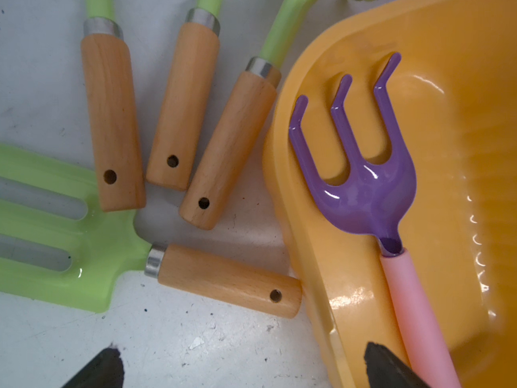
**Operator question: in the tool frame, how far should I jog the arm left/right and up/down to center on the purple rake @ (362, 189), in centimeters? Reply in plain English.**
The alignment correction needed for the purple rake @ (362, 189) in the gripper's own frame is 8.0 centimeters to the right and 2.1 centimeters up.

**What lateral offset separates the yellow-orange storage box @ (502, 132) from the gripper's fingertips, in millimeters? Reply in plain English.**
I need to move sideways to line up with the yellow-orange storage box @ (502, 132), and the move is 162 millimeters to the right.

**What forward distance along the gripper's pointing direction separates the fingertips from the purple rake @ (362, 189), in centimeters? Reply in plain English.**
The forward offset of the purple rake @ (362, 189) from the gripper's fingertips along the gripper's pointing direction is 9.0 centimeters.

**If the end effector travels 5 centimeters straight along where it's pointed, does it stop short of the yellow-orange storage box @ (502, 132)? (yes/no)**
yes

